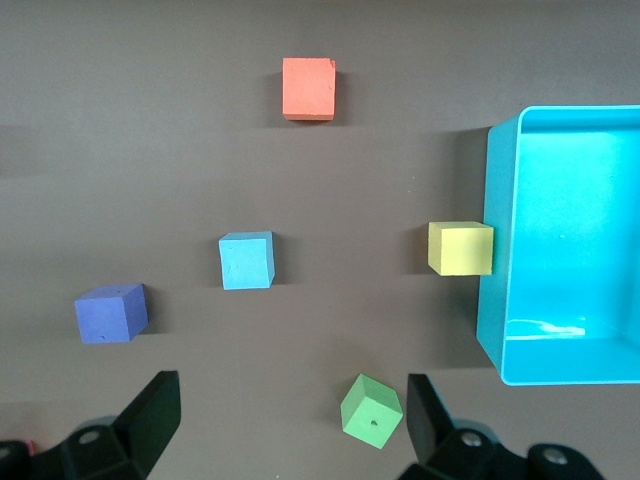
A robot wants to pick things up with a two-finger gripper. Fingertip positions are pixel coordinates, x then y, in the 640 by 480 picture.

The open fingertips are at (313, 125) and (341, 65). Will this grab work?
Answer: Yes

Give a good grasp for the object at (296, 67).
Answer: [[276, 92], [342, 92]]

